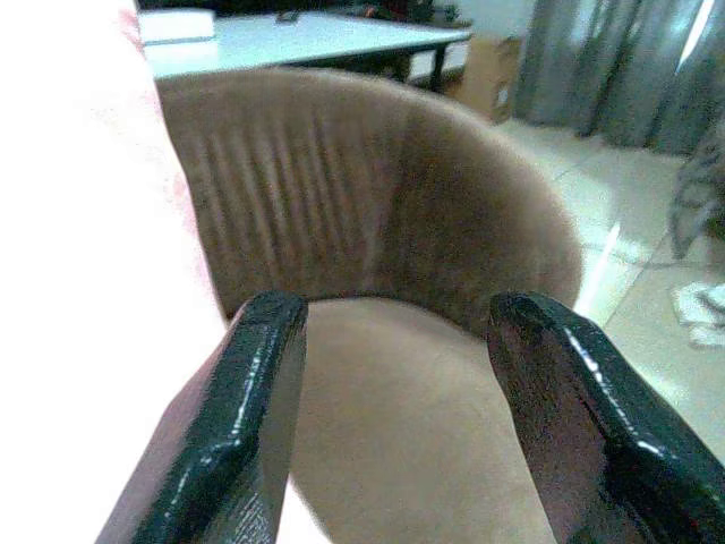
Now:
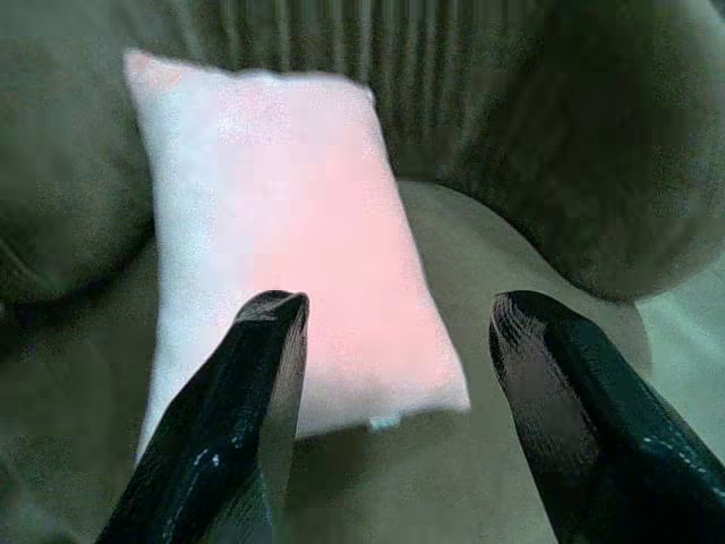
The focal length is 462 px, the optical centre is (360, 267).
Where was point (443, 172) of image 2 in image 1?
[364, 286]
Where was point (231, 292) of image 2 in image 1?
hidden
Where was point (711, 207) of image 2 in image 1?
[552, 256]
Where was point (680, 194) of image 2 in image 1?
[527, 253]
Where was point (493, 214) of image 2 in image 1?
[414, 310]
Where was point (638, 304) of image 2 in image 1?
hidden
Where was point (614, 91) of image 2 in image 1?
[459, 197]
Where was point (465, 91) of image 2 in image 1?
[361, 223]
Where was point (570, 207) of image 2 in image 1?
[464, 286]
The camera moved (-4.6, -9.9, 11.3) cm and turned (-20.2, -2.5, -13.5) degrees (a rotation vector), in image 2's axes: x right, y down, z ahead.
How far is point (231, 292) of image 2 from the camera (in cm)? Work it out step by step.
In image 1: hidden, so can't triangulate
Depth ≈ 35.6 cm
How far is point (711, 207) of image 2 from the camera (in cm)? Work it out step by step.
In image 1: (552, 256)
Lens distortion: small
Corrected for the turn = (552, 256) rotated by (20.2, 2.5, 13.5) degrees = (605, 137)
Parallax in x = 605 - 711 = -106 px
Pixels from centre = 605 - 360 = 245 px
Depth = (focal length × move right - pixels from centre × move ahead) / parallax = (462 × (-4.6) - 245 × 11.3) / (-106) = (-2125.2 - 2768.5) / (-106) = -4893.7 / (-106) = 46.2 cm
